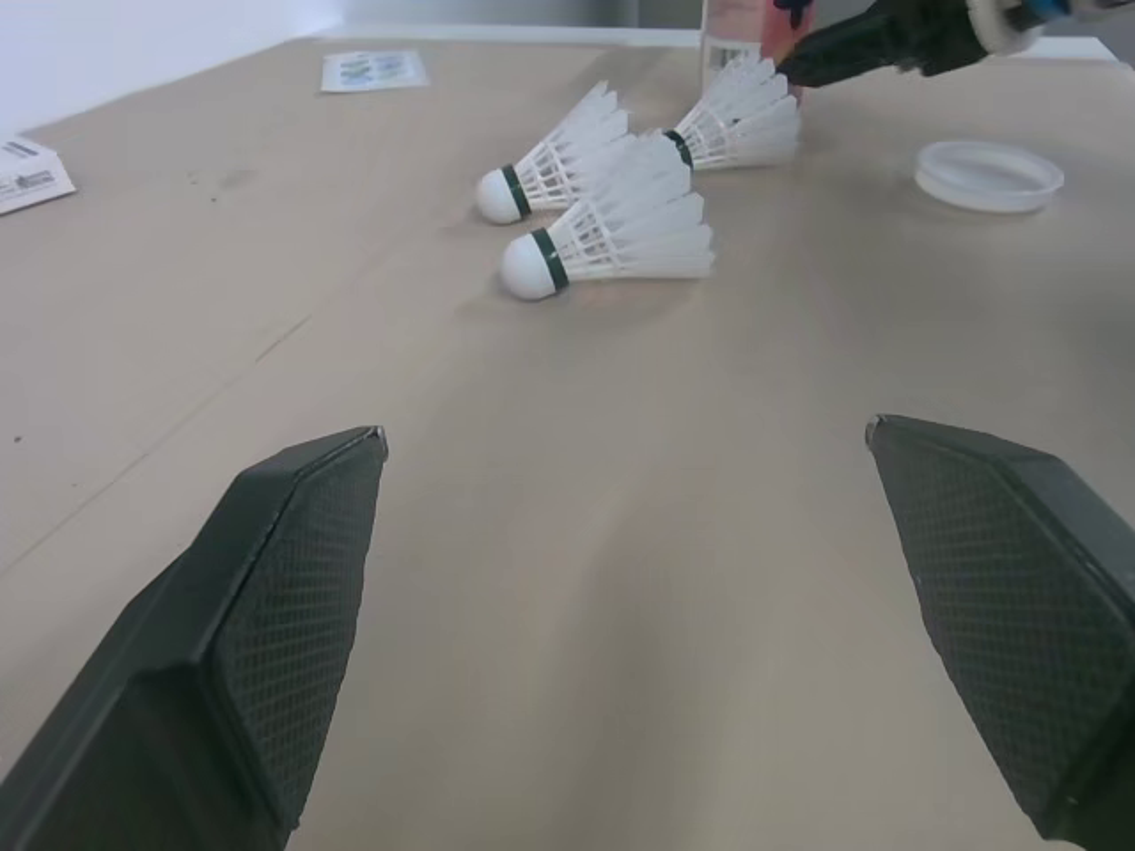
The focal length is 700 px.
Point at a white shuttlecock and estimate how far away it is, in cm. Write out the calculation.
Pixel: (589, 140)
Endpoints: (490, 220), (625, 111)
Apparent span = √((625 - 490)² + (220 - 111)²) = 174 px
True span ≈ 8.2 cm
Distance = focal length × true span / apparent span = 700 × 8.2 / 174 = 33.0 cm
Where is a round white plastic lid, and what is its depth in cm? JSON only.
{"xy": [976, 176], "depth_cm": 35.3}
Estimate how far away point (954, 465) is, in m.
0.08
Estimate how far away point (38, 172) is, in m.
0.38
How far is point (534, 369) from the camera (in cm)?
25.3
